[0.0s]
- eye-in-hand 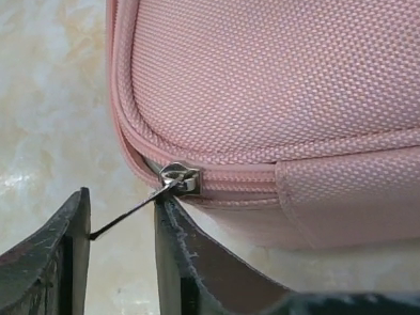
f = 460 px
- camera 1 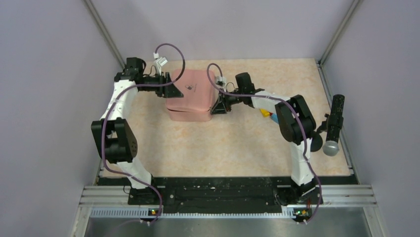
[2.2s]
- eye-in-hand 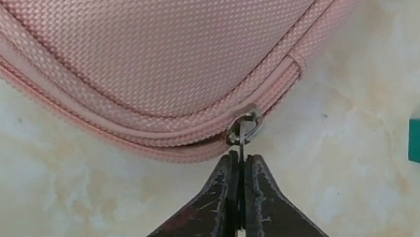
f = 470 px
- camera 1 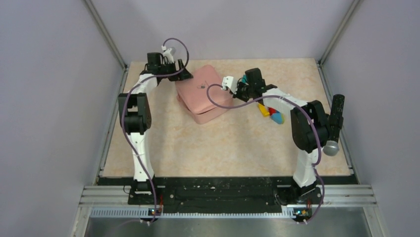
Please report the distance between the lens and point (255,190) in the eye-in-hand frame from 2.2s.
4.3 inches or so.

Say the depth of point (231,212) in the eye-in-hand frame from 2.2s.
Its depth is about 4.0 inches.

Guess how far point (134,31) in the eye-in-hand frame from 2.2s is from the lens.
About 4.5 inches.

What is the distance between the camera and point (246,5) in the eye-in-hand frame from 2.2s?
Close to 4.7 inches.

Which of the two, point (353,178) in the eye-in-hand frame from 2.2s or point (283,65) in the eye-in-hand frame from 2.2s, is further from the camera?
Point (353,178) in the eye-in-hand frame from 2.2s, I'd say.

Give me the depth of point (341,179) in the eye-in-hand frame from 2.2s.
Approximately 9.8 inches.

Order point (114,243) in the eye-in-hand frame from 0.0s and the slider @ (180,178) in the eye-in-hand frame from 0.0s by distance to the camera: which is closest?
The slider @ (180,178) in the eye-in-hand frame from 0.0s.

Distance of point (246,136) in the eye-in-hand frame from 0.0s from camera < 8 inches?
yes

